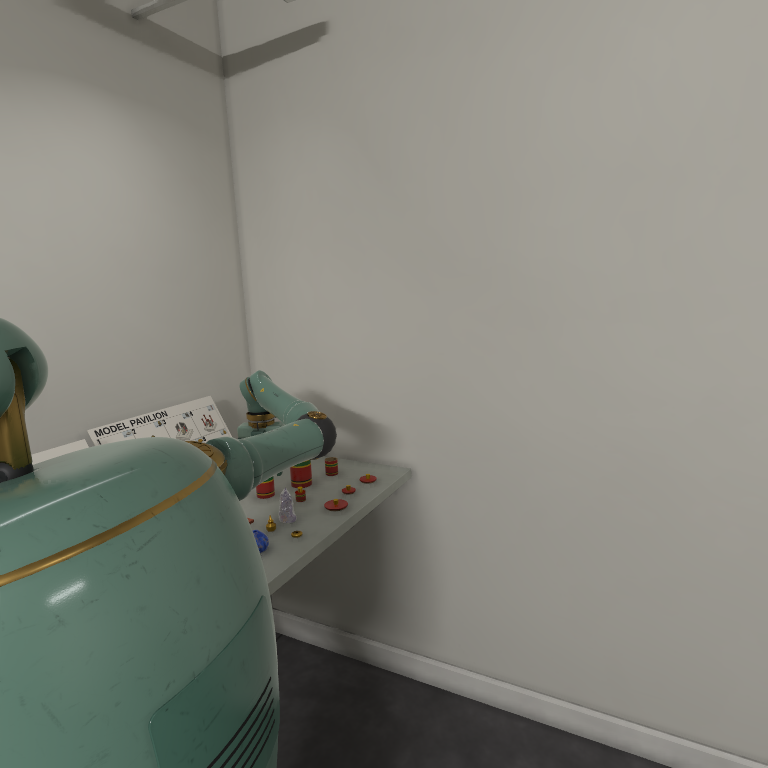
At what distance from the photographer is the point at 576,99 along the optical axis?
4.269ft

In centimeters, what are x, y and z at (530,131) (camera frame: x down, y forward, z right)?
(-66.1, 136.3, 38.3)

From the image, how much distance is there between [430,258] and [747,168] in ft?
2.58

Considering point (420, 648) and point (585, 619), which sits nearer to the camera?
point (585, 619)

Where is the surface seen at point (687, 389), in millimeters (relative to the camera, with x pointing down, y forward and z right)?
(14, 1311, 764)

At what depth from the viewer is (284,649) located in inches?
80.84

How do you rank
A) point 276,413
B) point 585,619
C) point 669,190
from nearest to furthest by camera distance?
1. point 276,413
2. point 669,190
3. point 585,619

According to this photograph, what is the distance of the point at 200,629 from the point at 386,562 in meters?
1.46

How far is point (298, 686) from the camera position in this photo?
6.106 ft

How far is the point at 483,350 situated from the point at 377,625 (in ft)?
3.63

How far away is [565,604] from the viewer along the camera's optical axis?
156.9 centimetres

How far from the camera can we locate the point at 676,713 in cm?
147.8

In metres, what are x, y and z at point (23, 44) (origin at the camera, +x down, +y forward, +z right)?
(-0.794, 1.219, -0.843)

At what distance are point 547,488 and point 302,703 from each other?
1.12m

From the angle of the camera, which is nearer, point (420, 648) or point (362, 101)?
point (362, 101)

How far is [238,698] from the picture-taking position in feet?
1.61

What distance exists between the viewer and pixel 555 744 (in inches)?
62.56

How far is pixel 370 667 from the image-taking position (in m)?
1.94

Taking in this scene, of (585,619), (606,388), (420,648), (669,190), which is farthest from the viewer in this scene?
(420,648)

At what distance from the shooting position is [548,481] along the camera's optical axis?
152.0 centimetres

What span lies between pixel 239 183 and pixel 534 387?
1223 mm

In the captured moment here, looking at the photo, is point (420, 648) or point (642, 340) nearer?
point (642, 340)

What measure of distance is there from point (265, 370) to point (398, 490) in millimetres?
660
